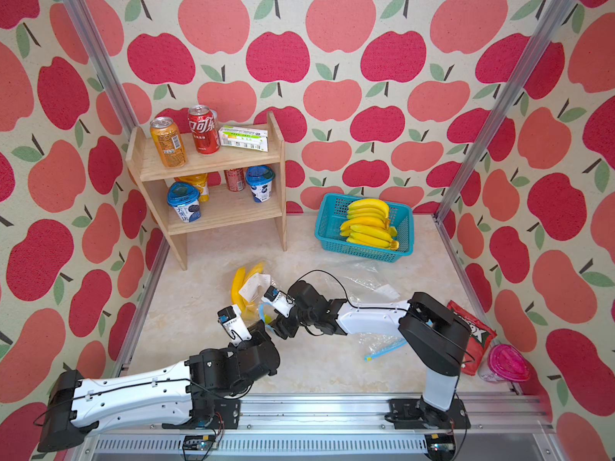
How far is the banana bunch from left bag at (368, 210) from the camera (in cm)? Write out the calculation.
Endpoints: (347, 210), (389, 210)
Real span ≈ 15.9 cm
Span in pixels = 389 - 347 = 42 px
Focal length ≈ 280 px
Depth = focal length · real span / span in pixels = 280 · 15.9 / 42 = 106.0 cm
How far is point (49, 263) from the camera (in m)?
0.64
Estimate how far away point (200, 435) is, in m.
0.73
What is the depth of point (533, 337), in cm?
78.1
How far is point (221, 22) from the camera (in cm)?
75.5
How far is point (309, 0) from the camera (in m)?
0.73
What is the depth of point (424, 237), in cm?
116.1
